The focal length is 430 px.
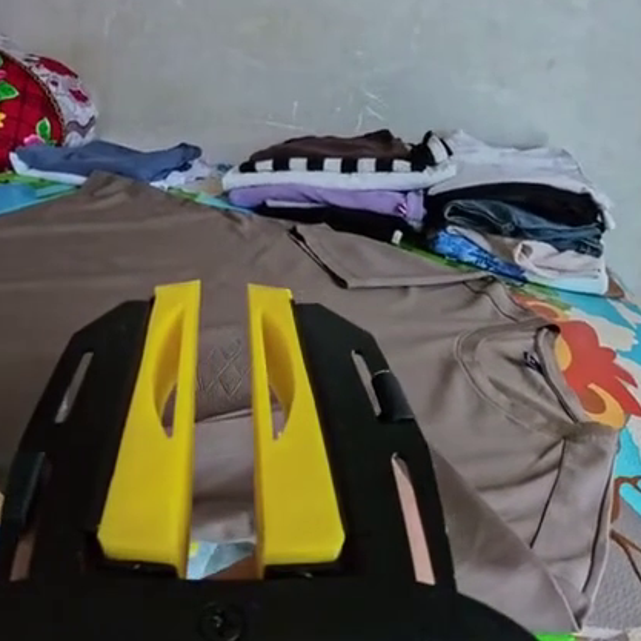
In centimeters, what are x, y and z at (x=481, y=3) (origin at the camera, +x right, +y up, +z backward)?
(47.5, 81.0, -94.3)

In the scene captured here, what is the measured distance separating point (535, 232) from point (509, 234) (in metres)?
0.05

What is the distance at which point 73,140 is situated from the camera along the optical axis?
112.3cm

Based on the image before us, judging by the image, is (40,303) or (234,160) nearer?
(40,303)

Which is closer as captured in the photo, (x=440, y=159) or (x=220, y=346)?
(x=220, y=346)

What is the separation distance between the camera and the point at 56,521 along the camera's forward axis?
0.06 m

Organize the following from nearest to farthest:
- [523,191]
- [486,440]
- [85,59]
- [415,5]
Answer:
1. [486,440]
2. [523,191]
3. [415,5]
4. [85,59]

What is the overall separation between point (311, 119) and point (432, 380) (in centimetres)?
96.2

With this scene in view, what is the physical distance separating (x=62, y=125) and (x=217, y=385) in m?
1.14

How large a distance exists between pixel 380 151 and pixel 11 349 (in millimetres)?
832

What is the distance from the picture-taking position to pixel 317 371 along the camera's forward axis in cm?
9.1

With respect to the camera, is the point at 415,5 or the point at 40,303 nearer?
the point at 40,303

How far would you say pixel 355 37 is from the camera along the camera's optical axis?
1.05 metres

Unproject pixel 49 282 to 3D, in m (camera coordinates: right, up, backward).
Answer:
(-0.340, 0.047, -0.473)

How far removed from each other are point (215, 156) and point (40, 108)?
1.836 ft

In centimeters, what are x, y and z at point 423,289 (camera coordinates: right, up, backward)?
(16.5, 4.7, -68.8)

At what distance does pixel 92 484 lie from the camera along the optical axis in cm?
6.2

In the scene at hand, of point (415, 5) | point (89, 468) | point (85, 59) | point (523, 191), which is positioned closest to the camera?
point (89, 468)

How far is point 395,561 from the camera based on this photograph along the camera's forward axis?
0.06m

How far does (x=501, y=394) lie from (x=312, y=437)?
17.41 inches

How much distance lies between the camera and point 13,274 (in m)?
0.47

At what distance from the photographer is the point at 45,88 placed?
3.235 feet

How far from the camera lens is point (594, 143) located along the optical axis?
105.8 cm
